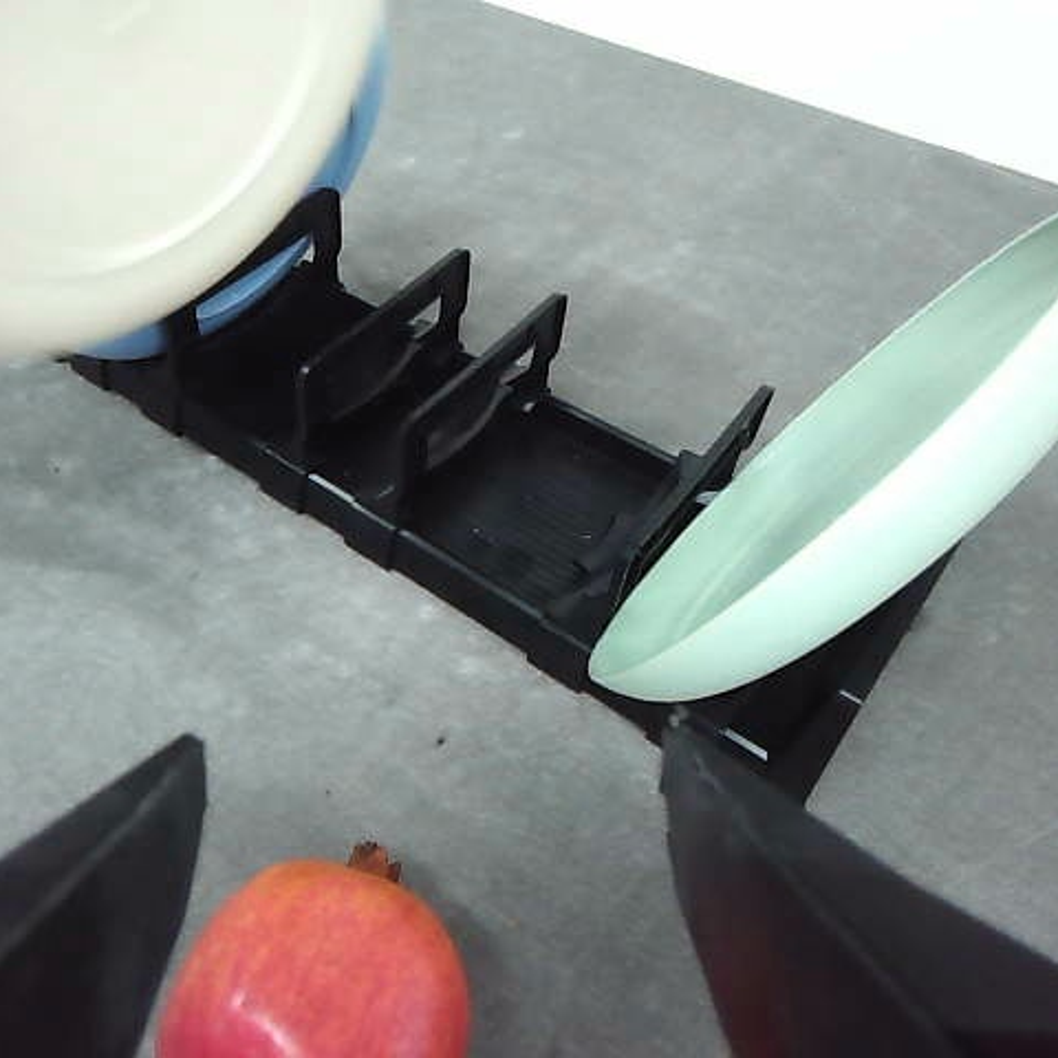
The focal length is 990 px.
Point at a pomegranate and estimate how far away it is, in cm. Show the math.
Pixel: (316, 970)
Edge pixels: (190, 948), (457, 948)
Size in pixels = 457 - 190 = 267 px
True size ≈ 6.8 cm
Depth = focal length · true size / size in pixels = 990 · 6.8 / 267 = 25.2 cm
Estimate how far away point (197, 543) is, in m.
0.413
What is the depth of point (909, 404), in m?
0.355
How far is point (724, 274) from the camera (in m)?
0.543
